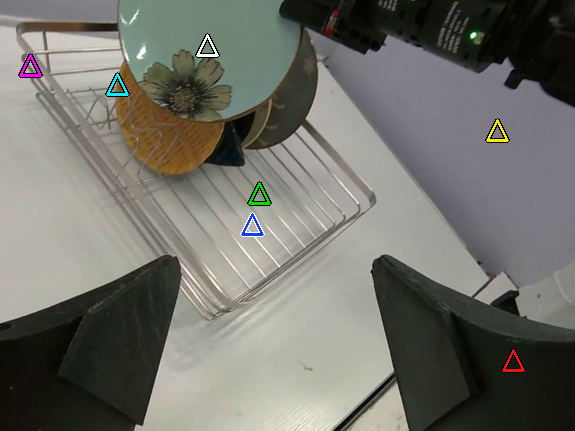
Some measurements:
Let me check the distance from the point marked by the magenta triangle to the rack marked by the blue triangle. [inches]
14.9 inches.
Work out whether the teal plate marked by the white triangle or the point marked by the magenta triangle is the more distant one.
The point marked by the magenta triangle.
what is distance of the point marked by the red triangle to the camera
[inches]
2.2 inches.
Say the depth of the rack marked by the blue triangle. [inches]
20.6 inches.
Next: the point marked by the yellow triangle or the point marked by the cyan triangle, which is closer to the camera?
The point marked by the cyan triangle.
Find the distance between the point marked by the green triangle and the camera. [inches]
22.3 inches.
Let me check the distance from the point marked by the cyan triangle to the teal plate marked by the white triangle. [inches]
7.4 inches.
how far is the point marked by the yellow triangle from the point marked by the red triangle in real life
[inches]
33.7 inches.
